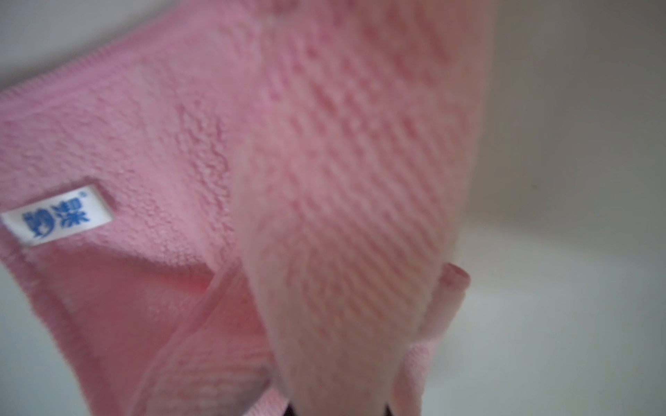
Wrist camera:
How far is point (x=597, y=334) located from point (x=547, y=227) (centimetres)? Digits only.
8.4
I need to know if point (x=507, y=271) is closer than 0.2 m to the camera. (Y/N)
Y
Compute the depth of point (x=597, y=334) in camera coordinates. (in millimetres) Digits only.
127
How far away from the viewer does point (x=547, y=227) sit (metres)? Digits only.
0.098
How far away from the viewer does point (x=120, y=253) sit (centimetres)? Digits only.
9.4
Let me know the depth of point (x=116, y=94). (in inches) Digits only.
2.7
